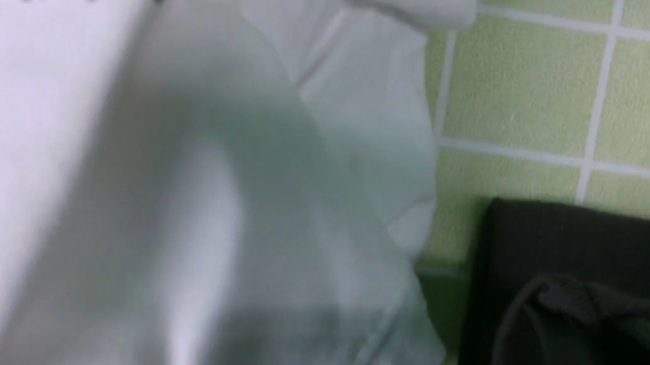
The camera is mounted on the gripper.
Is the point at 88,318 less than 18 centimeters from the camera? Reply YES or NO.

YES

Report the depth value at the point at 324,259.

9.7 centimeters

Between the point at 289,101 and the grid cloth at 523,88, how much farther out is the latter?

6.7 centimeters

For this image, is the point at 215,318 less than 4 centimeters away from the camera? Reply YES or NO.

NO

In this image, is the point at 647,280 over 10 centimeters away from the camera? Reply YES or NO.

YES

How far off is the point at 314,286 from whoever took this picture?

9.6 centimeters

Give the depth of the point at 367,325 relative to the camera.

10.6 centimeters

